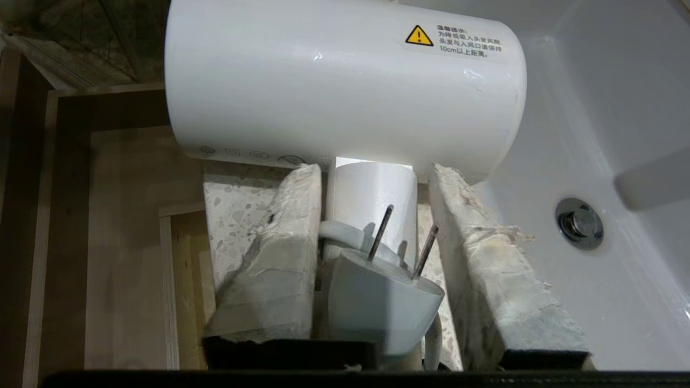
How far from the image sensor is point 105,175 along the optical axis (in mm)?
685

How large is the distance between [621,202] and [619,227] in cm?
2.8

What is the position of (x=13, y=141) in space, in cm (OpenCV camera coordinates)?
(-51.8, -8.6, 52.8)

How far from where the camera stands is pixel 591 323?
1.001 ft

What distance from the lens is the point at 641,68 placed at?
343mm

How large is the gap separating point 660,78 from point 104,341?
848mm

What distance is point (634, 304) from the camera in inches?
12.57

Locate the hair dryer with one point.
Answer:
[345, 81]

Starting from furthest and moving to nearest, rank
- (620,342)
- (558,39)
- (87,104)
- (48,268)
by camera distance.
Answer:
(87,104) → (48,268) → (558,39) → (620,342)

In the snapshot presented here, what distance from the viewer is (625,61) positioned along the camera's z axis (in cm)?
35.3

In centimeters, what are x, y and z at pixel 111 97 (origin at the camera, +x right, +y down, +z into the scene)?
(-46.7, -19.7, 67.6)

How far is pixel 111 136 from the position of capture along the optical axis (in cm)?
71.6

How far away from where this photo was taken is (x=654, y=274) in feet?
1.094

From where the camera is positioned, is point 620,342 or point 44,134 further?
point 44,134

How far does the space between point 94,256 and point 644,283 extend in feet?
2.663

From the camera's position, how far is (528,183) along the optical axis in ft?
1.169

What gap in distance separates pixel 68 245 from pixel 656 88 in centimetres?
84.0

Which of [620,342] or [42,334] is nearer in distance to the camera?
[620,342]
